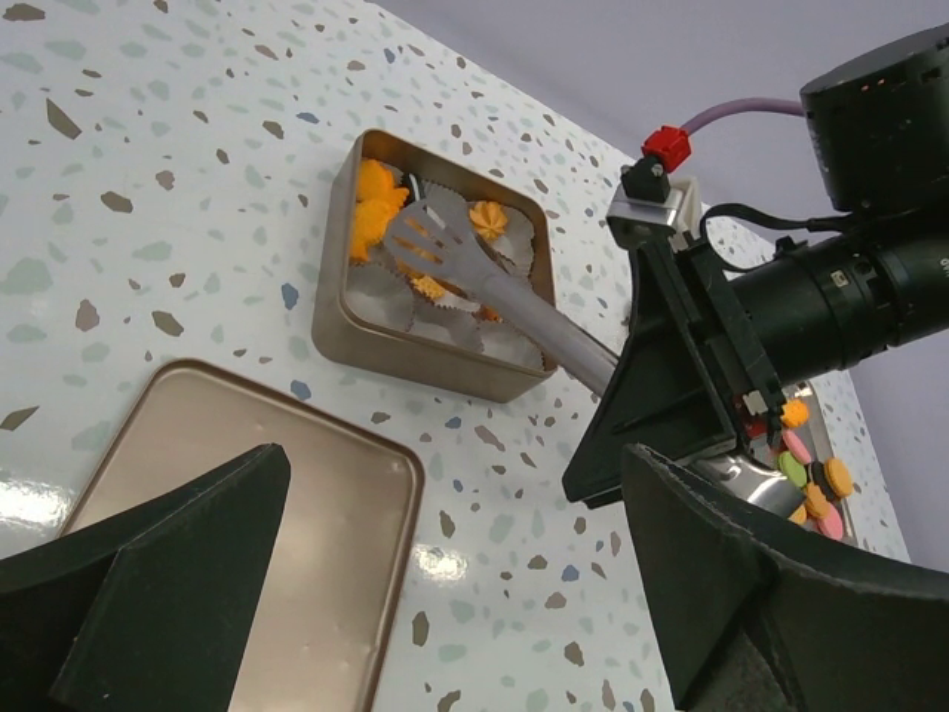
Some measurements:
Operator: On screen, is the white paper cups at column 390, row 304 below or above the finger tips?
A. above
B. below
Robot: A
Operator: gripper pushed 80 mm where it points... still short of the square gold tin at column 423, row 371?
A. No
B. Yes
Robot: B
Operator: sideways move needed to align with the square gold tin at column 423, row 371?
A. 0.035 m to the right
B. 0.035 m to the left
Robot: B
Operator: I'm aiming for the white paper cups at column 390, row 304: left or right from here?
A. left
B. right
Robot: A
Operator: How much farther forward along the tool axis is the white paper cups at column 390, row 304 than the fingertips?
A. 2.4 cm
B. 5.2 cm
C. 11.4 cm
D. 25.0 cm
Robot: D
